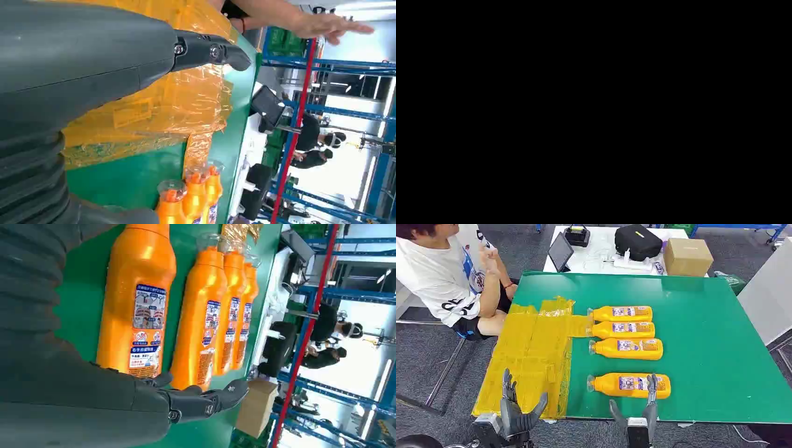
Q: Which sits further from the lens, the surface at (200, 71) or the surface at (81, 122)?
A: surface at (200, 71)
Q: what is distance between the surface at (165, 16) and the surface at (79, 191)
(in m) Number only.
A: 0.313
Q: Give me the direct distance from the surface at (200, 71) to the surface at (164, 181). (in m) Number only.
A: 0.274
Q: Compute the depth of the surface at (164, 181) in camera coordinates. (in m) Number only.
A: 0.450
